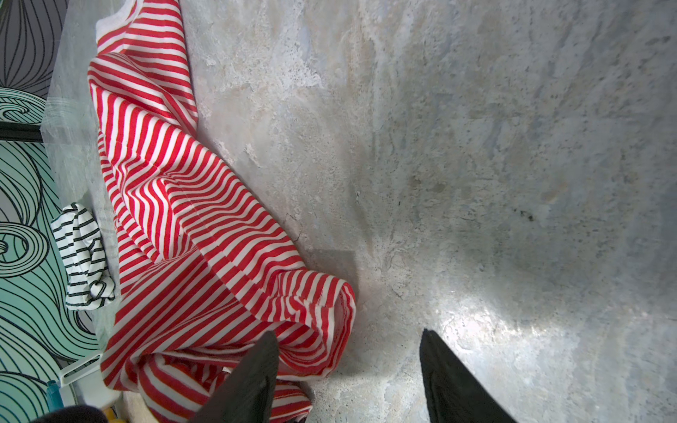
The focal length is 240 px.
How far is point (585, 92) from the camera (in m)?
0.095
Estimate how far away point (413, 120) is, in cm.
12.9
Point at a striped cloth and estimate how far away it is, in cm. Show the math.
Pixel: (90, 289)
Edge pixels: (72, 203), (92, 309)
Apparent size = sqrt((92 - 72)**2 + (309 - 203)**2) = 108 px
Actual size ~ 17.4 cm
Depth = focal length * actual size / apparent size = 240 * 17.4 / 108 = 38.7 cm
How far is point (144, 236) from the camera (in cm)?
22.8
